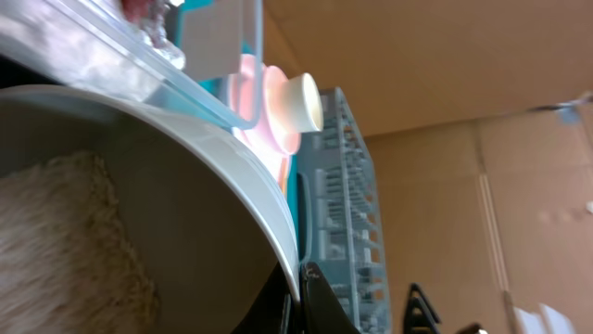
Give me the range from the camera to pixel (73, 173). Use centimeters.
11.8 centimeters

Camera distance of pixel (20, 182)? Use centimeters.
10.5 centimeters

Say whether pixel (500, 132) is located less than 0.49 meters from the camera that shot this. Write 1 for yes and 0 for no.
0

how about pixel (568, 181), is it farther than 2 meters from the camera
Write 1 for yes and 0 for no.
0

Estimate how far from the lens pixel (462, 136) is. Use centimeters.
111.2 centimeters

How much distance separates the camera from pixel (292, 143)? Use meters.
0.411 meters

